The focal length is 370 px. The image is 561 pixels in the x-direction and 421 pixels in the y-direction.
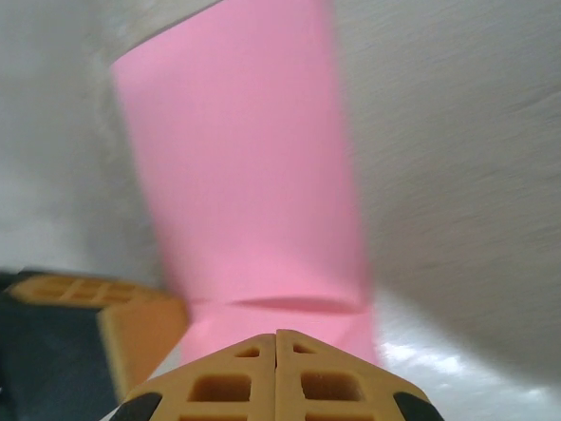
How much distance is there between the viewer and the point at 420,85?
88mm

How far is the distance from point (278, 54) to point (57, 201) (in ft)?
0.601

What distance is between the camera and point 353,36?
9.6 centimetres

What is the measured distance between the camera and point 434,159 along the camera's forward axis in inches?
3.53

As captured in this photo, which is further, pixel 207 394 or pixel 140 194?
pixel 140 194

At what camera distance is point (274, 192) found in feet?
0.397

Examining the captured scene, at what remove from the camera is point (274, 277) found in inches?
5.04

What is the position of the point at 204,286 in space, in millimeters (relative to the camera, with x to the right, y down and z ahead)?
(-31, 31, 153)

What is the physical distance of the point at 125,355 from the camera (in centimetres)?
13.2

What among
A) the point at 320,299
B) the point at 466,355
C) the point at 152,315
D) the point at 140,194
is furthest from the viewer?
the point at 140,194

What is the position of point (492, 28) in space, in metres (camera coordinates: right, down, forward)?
(0.044, -0.038, 0.078)

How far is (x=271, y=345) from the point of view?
0.268 feet

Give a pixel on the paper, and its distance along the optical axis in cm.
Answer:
[251,179], 12.6 cm

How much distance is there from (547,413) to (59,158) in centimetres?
24.1

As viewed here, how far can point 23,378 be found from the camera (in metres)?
0.120

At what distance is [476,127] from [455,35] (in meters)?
0.021

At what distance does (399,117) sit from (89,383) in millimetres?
131

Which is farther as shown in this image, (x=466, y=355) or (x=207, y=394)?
(x=466, y=355)
